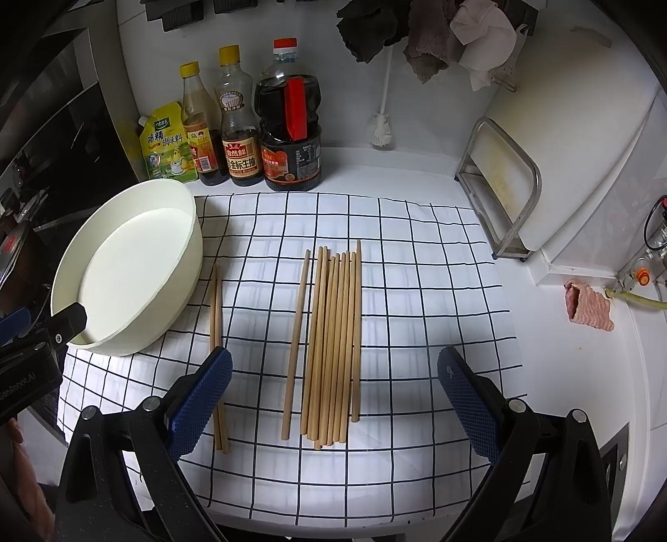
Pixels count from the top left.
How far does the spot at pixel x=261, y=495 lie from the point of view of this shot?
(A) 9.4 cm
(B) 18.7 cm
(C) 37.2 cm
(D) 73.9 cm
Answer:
(B) 18.7 cm
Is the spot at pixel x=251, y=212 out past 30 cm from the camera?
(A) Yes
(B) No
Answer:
(A) Yes
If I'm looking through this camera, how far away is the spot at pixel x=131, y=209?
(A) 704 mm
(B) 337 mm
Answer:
(B) 337 mm
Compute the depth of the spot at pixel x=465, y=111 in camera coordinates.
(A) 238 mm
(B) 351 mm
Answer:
(B) 351 mm
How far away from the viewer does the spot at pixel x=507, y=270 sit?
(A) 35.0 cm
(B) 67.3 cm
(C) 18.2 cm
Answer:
(A) 35.0 cm
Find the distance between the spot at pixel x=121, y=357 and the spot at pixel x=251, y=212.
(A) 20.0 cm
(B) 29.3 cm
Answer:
(B) 29.3 cm
